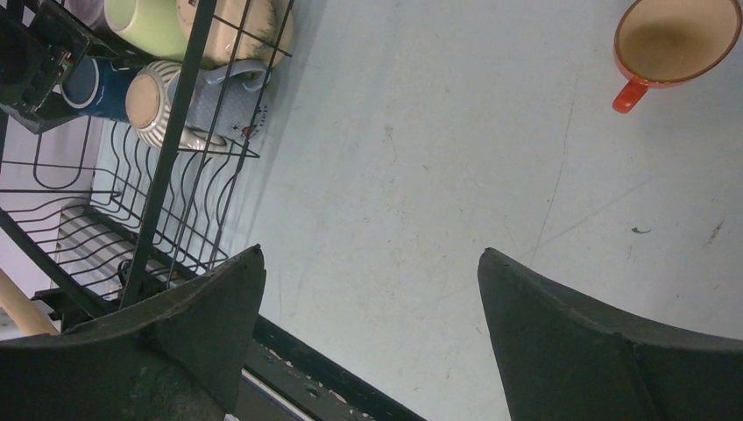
Q: In a left-to-right scan of the image, is the handle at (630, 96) met before or after the midpoint?
A: after
Q: If the handle were picked up and set down right beside the dark blue cup at (96, 85), would it have moved mostly away from the camera or toward the camera?
A: away from the camera
Q: From the camera's viewpoint, would 'go left of the dark blue cup at (96, 85)' be a good hint for finding the handle?
A: no
Q: Which way should the camera pan to push the dark blue cup at (96, 85) further from the centre of the view, left or right?
A: right
Q: If they were exactly equal in size, which would fill less of the frame: the dark blue cup at (96, 85) or the handle?
A: the dark blue cup
Q: Dragging the orange cup at (676, 34) to the right in the image: toward the centre or away from the centre?
A: away from the centre
